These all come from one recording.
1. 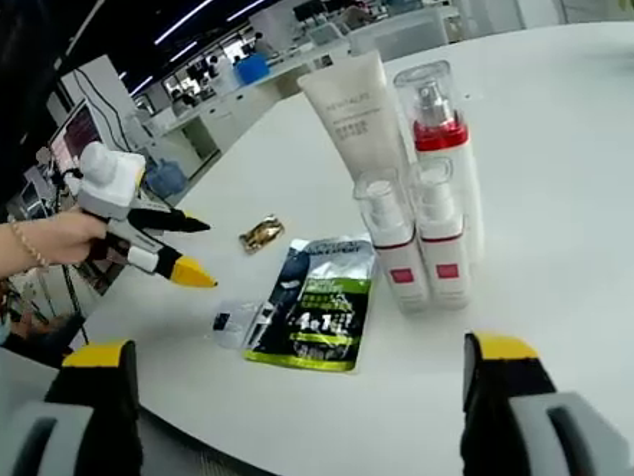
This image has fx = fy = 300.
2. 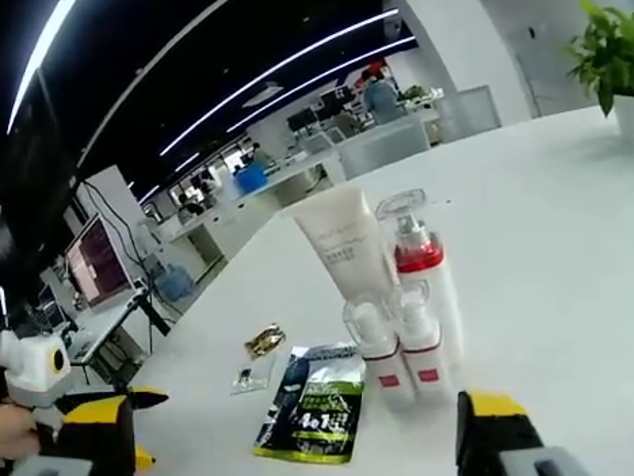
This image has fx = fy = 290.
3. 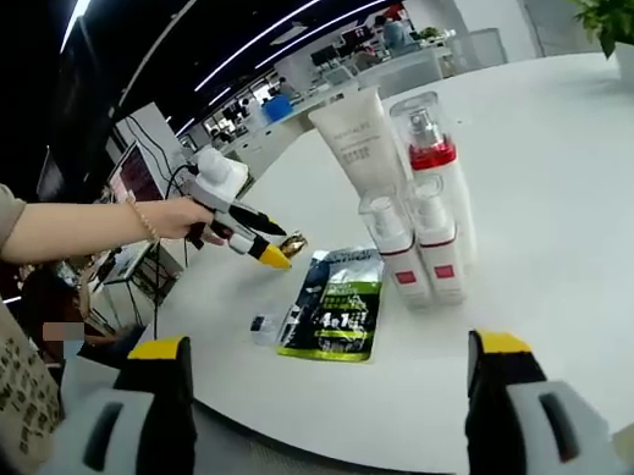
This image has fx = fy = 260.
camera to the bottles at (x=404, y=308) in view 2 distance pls 17.2 cm
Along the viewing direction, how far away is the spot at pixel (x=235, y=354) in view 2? 42.4 cm
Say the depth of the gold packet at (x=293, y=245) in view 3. 42.6 cm
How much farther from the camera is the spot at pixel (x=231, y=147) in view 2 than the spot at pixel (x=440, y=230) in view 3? 509.0 cm
